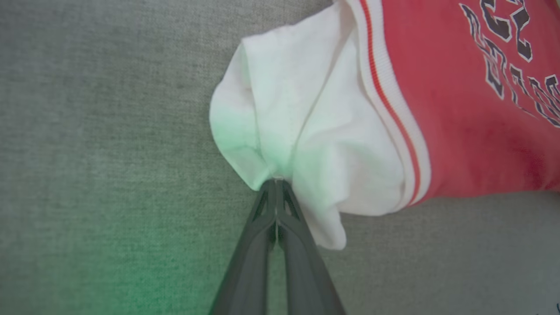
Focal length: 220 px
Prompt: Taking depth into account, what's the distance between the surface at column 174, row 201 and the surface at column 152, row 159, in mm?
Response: 20mm

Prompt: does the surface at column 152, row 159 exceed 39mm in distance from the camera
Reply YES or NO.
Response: YES

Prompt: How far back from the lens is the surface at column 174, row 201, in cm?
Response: 9.4cm

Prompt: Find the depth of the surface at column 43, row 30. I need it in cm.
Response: 8.0cm

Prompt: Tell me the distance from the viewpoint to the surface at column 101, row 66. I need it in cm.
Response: 8.9cm

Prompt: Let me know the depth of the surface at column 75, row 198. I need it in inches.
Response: 3.3in

